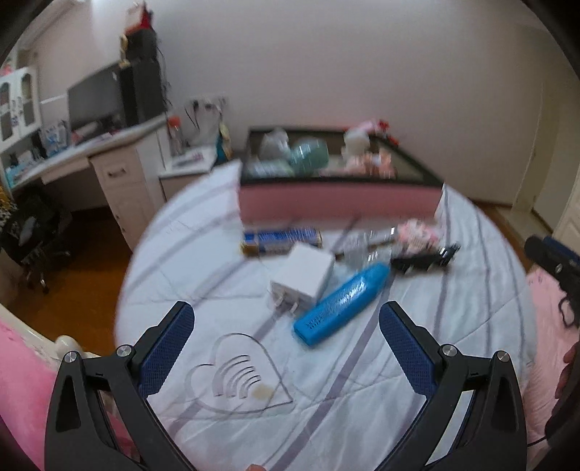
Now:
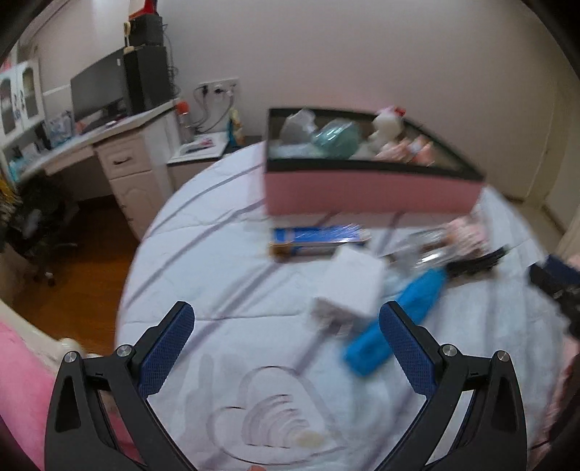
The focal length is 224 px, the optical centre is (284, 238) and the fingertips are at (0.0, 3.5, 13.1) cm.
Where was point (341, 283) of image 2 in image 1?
[292, 271]
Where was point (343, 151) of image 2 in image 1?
[313, 165]
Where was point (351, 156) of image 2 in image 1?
[319, 170]
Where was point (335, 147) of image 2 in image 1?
[306, 162]
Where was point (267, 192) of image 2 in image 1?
[240, 204]
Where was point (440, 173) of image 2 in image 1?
[399, 182]
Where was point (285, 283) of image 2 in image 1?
[251, 273]
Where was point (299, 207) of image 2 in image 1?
[268, 214]
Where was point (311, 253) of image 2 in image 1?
[276, 250]
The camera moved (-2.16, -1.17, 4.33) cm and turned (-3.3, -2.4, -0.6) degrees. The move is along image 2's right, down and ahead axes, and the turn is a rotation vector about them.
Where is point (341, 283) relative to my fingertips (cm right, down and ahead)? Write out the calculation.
Match in image 1: (292, 271)
Lens distortion: small
Without the rotation = (292, 271) rotated by (3.3, 2.4, 0.6) degrees = (301, 258)
Disparity in x = 301 - 341 = -40 px
Pixels from centre = 301 - 284 = 17 px
Depth = (focal length * move right - pixels from centre * move ahead) / disparity = (224 * (-2.16) - 17 * 4.33) / (-40) = (-483.84 - 73.61) / (-40) = -557.45 / (-40) = 13.9 cm
Right of the camera: about 3.7 cm
Down from the camera: about 2.9 cm
From the fingertips = (right, down, depth) - fingertips = (3.7, 2.9, 13.9) - (0.0, 3.5, 13.1) = (3.7, -0.6, 0.8) cm
Between the fingers? maybe
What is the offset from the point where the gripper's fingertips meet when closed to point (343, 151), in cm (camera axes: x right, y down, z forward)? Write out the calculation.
Match in image 1: (313, 165)
Lens distortion: too large to triangulate
Estimated depth: about 27.1 cm
Right of the camera: about 7.8 cm
Down from the camera: about -11.4 cm
From the fingertips = (right, down, depth) - fingertips = (7.8, -11.4, 27.1) - (0.0, 3.5, 13.1) = (7.8, -14.9, 14.0) cm
Between the fingers? no
